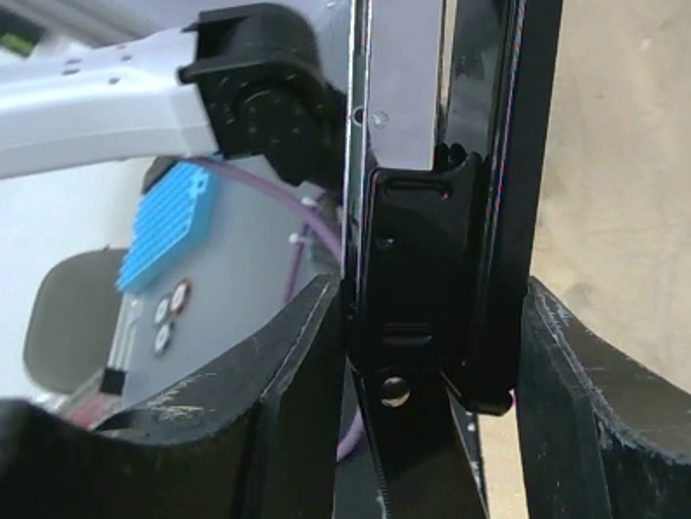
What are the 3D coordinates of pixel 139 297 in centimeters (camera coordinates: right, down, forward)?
(-24.2, 4.4, 85.6)

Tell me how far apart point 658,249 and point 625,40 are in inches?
4.79

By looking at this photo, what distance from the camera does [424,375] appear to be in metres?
0.13

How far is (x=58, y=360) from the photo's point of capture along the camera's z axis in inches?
53.10

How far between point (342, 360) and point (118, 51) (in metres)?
0.32

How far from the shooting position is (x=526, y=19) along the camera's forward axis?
0.364 ft

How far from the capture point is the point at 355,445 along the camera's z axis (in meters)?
0.40

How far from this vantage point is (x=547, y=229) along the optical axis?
13.24 inches

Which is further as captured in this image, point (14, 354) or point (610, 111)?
point (14, 354)

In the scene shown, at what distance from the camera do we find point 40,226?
8.537ft

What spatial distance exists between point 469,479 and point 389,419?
0.068 ft

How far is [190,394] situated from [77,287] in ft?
4.79

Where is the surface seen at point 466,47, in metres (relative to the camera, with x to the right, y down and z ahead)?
(0.022, -0.039, 0.123)

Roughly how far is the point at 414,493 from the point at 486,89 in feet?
0.26

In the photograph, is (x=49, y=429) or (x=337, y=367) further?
(x=337, y=367)

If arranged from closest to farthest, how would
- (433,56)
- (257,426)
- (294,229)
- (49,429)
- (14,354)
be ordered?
(49,429)
(257,426)
(433,56)
(294,229)
(14,354)

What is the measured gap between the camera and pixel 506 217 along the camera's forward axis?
12.2 centimetres

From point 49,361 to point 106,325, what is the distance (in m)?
0.11

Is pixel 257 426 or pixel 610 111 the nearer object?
pixel 257 426

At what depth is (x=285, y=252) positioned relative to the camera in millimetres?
565

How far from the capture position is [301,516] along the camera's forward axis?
3.63 inches

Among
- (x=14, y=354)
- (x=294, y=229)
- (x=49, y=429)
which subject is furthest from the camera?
(x=14, y=354)

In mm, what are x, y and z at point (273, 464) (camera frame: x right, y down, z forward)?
(-8, 22, 77)
